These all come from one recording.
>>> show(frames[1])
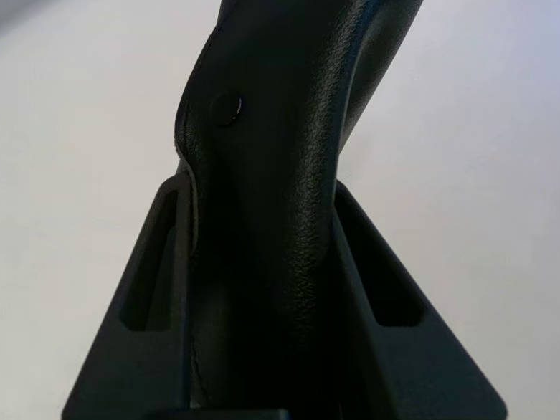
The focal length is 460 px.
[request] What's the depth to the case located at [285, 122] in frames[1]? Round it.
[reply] about 4 inches
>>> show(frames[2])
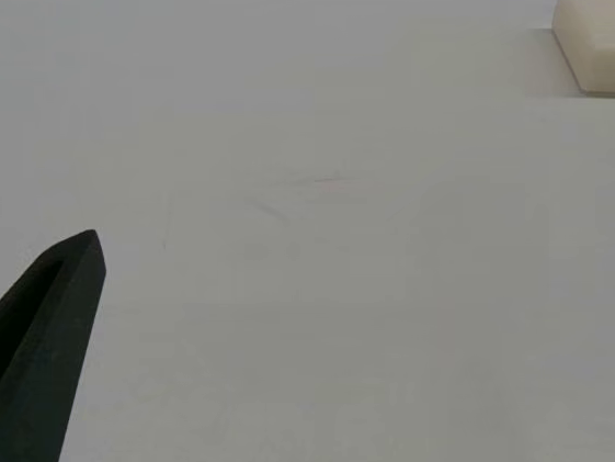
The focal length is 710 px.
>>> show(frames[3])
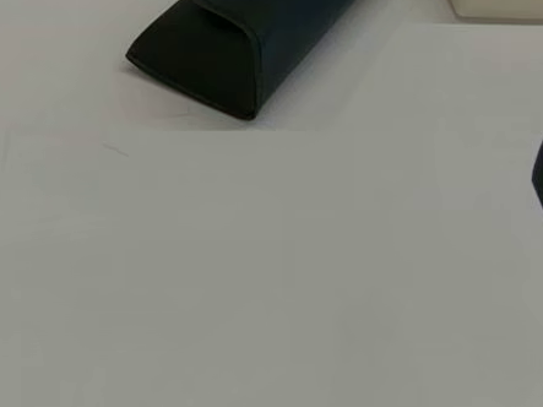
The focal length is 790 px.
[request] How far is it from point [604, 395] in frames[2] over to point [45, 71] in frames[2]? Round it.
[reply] about 13 inches
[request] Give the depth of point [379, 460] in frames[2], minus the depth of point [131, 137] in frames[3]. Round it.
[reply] -4 inches
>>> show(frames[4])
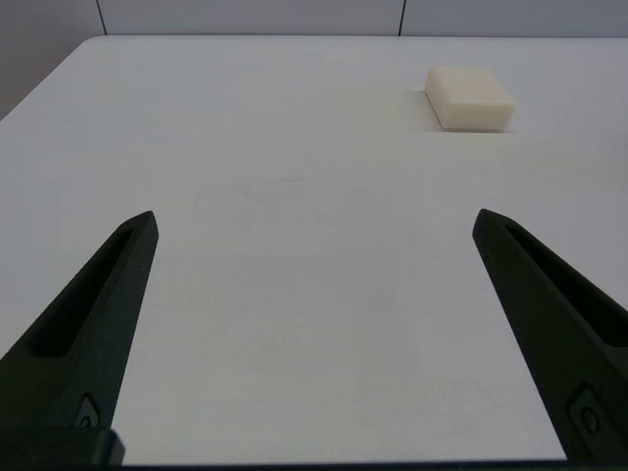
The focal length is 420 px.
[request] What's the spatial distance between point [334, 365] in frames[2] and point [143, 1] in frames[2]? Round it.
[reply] about 13 inches
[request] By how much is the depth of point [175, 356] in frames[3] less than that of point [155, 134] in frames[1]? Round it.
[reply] 3 inches
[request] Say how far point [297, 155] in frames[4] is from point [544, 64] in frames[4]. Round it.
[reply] about 14 inches
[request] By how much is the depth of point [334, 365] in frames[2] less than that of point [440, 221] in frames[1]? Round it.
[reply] 5 inches
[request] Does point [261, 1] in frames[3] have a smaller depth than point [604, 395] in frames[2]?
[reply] no
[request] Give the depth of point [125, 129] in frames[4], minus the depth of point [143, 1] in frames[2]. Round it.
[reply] -4 inches
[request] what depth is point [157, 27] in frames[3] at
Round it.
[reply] about 13 inches
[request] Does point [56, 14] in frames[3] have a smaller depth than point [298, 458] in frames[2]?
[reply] no
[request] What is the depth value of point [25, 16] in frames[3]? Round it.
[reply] about 15 inches
